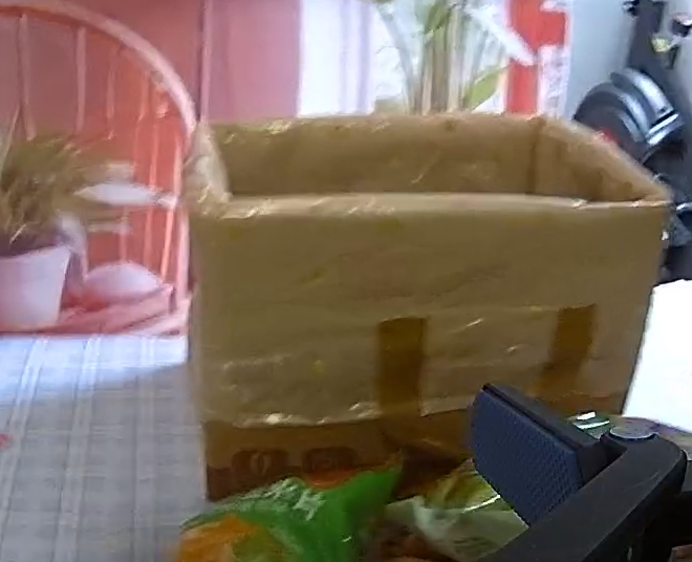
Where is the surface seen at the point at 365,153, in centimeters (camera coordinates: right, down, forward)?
(1.6, -9.8, 60.4)

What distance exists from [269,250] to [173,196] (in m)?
0.380

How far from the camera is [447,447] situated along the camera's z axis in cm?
49.2

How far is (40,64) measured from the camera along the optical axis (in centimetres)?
65.2

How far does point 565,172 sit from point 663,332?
10.33 inches

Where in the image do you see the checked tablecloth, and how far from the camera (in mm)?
(73, 438), 554 mm

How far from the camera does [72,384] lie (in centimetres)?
62.1

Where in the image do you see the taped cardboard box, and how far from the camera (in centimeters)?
[425,302], 44.8 centimeters

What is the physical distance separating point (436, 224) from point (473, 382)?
0.108m

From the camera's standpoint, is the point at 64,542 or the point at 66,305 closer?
the point at 64,542

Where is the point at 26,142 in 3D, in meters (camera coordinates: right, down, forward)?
(-0.294, -0.126, 0.674)

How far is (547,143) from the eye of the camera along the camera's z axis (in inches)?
23.63

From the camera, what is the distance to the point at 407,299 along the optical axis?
445 mm

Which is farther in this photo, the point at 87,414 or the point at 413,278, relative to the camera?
the point at 87,414

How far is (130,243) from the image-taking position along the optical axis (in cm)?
77.1

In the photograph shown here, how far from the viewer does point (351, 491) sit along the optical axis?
42.4 centimetres

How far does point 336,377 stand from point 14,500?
0.236 m

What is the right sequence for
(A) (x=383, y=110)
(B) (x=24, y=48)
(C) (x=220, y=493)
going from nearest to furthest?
1. (C) (x=220, y=493)
2. (B) (x=24, y=48)
3. (A) (x=383, y=110)

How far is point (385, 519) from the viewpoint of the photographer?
0.436 m
